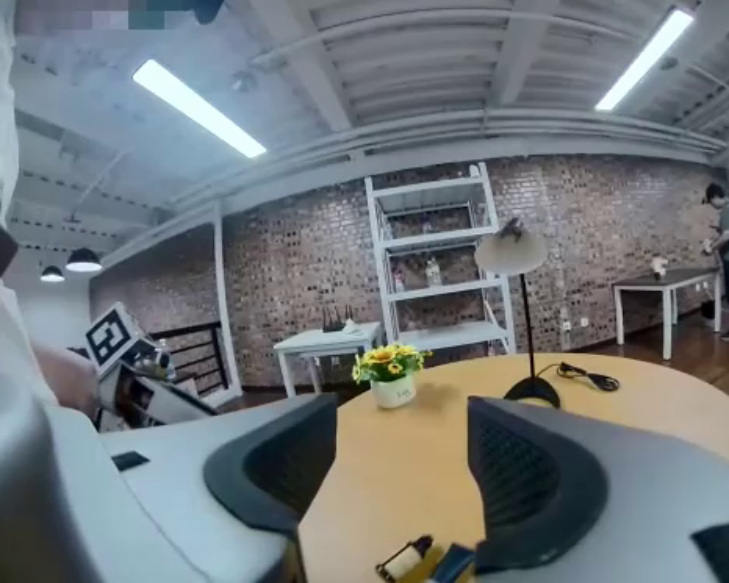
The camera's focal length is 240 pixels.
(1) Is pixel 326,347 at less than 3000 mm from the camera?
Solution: yes
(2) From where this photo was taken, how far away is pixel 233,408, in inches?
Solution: 99.1 in
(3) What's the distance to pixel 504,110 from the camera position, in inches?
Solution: 64.9 in
